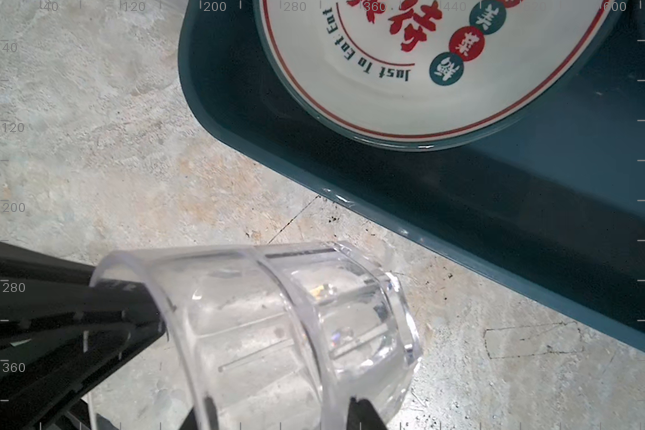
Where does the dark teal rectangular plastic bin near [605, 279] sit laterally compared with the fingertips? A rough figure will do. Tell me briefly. Something like 0.19 m to the right.
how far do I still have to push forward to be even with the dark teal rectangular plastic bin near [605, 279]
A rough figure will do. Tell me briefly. About 0.12 m, forward only.
